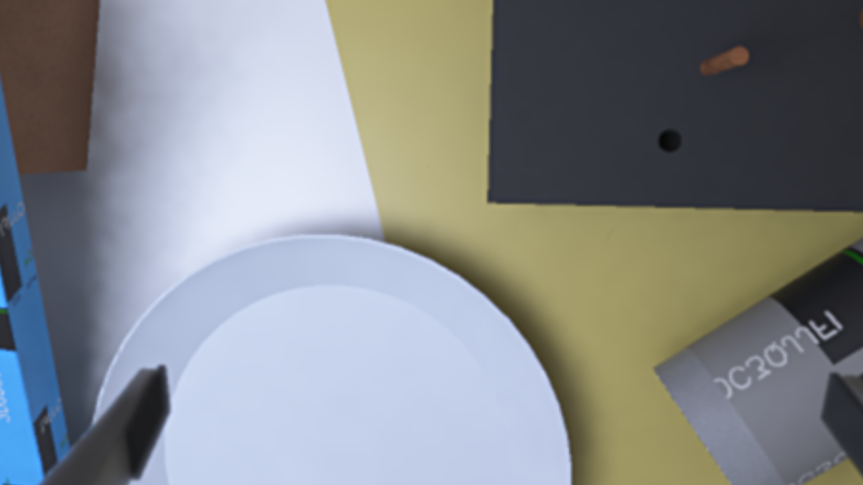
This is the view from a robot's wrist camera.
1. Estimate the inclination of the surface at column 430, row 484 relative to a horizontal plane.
0°
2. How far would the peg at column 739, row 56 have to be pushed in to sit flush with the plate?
4.0 cm
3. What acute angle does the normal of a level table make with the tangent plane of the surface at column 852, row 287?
36°
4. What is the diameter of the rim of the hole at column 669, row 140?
0.8 cm
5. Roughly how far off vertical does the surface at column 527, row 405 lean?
46°
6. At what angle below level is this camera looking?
83°
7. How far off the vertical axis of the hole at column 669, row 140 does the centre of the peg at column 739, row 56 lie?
2.8 cm
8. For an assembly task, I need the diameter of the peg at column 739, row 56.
0.5 cm
